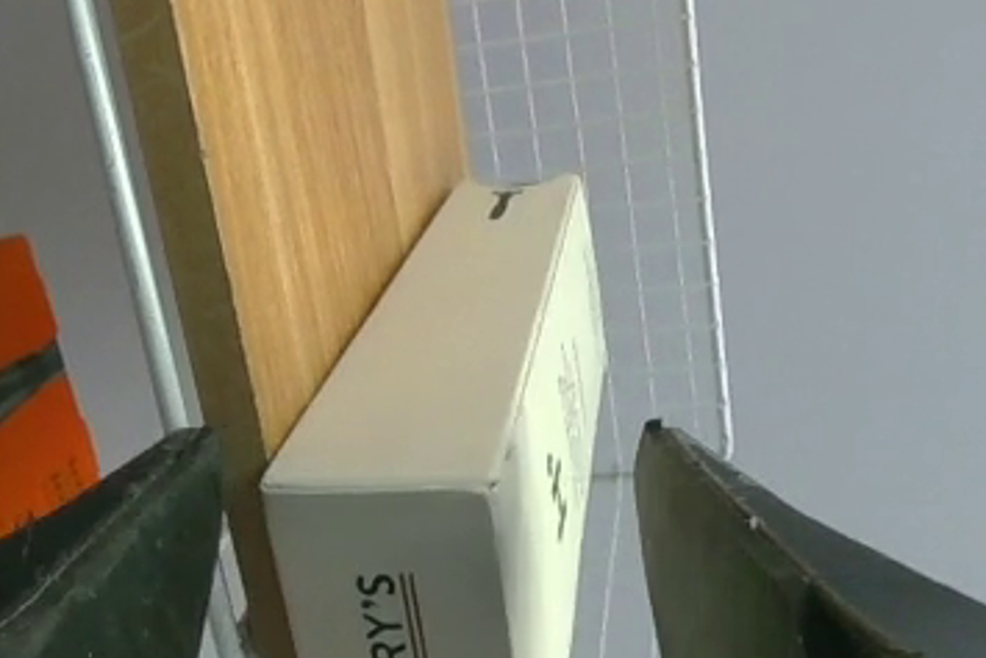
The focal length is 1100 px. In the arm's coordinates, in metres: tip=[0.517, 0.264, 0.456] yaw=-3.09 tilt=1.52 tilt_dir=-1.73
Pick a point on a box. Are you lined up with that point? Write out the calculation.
Box: pixel (426, 490)
Spot straight below the gripper: (411, 443)
Offset right in the picture ≈ 0.003 m
Offset up in the picture ≈ -0.006 m
Picture right, in the arm's axes = (cos(yaw), sin(yaw)) = (cos(-3.09), sin(-3.09)) = (-0.999, -0.052)
Picture up, in the arm's axes = (-sin(yaw), cos(yaw)) = (0.052, -0.999)
Move = offset right × picture right + offset up × picture up = 0.003 × (-0.999, -0.052) + (-0.006) × (0.052, -0.999) = (-0.003, 0.006) m
Target = tip + move = (0.517, 0.264) + (-0.003, 0.006) = (0.514, 0.270) m
Distance to move = √((-0.003)² + 0.006²) = 0.007 m
Lined up (within 0.02 m)? 0.007 < 0.02, so yes
